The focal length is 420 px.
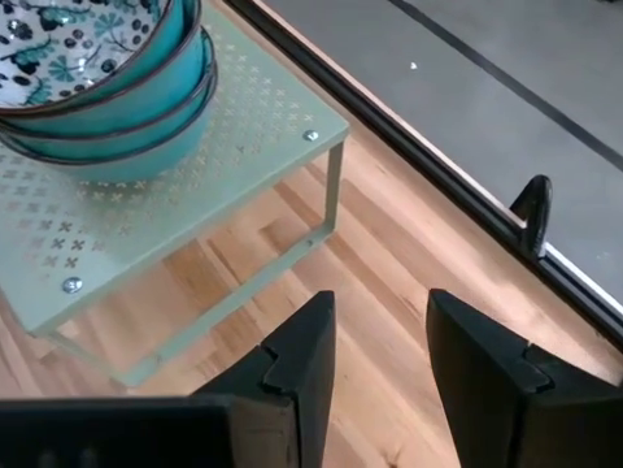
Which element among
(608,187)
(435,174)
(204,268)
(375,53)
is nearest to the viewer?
(204,268)

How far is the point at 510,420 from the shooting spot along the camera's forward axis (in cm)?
6.0

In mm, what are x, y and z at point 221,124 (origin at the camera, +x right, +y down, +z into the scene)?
(-62, -77, 299)

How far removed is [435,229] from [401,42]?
1859 mm

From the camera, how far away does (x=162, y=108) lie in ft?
0.665

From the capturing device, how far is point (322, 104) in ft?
1.017

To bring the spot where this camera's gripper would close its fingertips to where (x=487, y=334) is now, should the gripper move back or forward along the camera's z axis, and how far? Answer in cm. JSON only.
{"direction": "back", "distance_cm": 3.3}

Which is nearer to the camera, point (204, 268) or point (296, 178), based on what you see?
point (204, 268)

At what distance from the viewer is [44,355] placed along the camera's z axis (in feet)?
1.214

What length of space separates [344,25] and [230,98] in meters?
1.994

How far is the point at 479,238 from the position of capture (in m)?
0.430

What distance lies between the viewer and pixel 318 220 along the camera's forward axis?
0.439 metres

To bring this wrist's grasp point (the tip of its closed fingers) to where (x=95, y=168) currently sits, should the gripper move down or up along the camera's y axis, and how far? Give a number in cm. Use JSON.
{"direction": "up", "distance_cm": 5.2}

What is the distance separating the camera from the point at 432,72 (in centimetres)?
191.6

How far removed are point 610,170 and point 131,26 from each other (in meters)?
1.945

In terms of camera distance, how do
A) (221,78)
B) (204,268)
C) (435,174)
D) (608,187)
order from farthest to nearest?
(608,187), (435,174), (204,268), (221,78)

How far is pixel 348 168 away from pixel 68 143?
31.7 centimetres

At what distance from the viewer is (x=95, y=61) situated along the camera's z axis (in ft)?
0.809

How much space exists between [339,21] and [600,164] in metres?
1.380

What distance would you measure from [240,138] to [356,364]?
8.40 inches

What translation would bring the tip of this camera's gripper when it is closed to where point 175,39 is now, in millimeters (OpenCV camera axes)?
(-82, -110, 93)

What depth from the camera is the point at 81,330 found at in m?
0.381

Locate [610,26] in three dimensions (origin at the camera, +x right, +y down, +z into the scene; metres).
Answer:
(1.617, -1.121, 2.126)

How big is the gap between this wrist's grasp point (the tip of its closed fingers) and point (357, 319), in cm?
28.6

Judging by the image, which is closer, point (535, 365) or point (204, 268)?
point (535, 365)

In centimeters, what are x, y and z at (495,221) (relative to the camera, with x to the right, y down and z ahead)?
(19.3, -1.3, 42.6)

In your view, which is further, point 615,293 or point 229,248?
point 615,293
